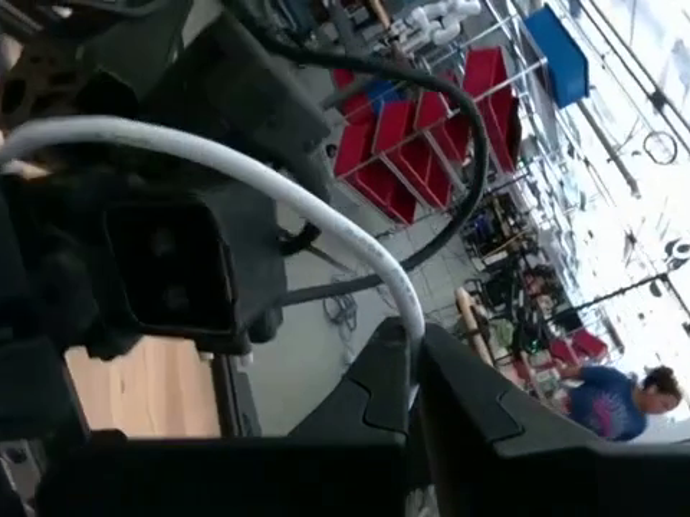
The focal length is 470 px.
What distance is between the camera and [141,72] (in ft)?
0.73

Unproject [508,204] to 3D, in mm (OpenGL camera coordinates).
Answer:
(1481, 488, -4129)

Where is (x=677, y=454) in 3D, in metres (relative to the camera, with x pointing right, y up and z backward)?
(0.026, -0.015, -0.034)

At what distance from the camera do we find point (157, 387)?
1.654 feet

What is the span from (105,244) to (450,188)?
384.4cm

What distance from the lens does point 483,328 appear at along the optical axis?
2353mm

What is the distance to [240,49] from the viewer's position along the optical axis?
6.91 inches

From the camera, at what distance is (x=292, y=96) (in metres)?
0.18

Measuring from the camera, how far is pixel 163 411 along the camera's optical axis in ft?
1.63

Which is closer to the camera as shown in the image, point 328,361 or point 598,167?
point 328,361

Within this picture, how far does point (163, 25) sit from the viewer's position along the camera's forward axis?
24.7 cm

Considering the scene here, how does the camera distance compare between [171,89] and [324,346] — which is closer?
[171,89]

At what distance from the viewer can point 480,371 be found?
0.254ft

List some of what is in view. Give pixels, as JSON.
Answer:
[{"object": "white cord", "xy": [268, 180]}]

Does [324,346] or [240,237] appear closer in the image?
[240,237]

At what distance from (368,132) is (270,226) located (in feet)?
10.61

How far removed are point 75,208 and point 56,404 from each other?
56 mm

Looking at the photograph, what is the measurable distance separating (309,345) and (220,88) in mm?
2285
